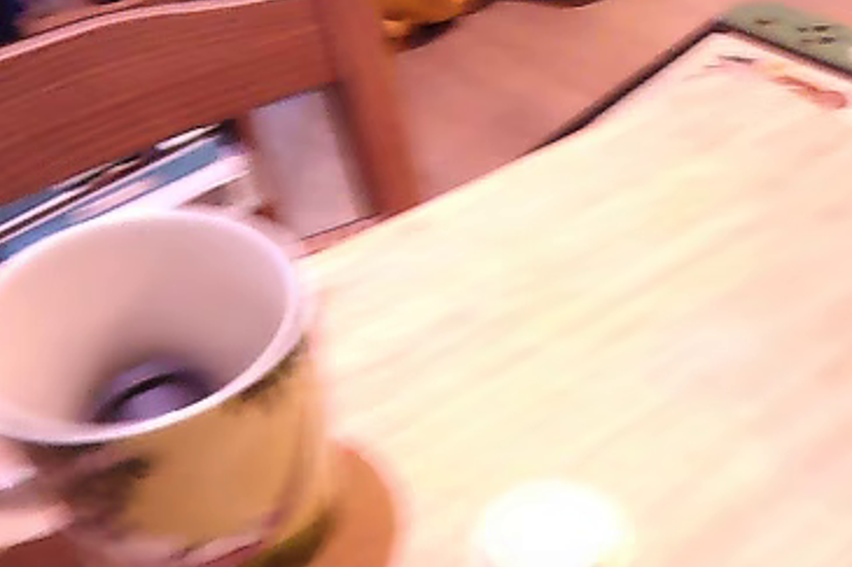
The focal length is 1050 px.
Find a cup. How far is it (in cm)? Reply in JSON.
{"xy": [199, 500], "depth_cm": 24.8}
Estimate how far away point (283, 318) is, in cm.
26.8
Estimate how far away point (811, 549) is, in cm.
30.0
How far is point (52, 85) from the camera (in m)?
0.460
